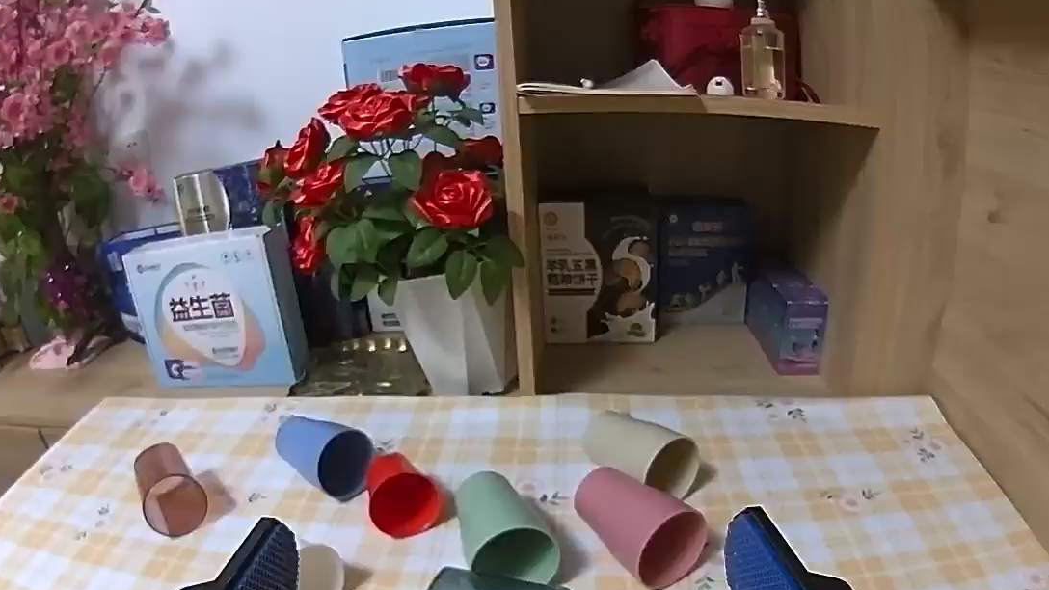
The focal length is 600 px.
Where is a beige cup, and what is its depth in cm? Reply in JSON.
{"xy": [652, 453], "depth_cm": 50.3}
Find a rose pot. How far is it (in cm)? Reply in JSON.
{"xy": [465, 340], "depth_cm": 72.2}
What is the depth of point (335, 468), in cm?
57.2
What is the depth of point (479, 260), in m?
0.617
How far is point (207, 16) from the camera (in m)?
0.873
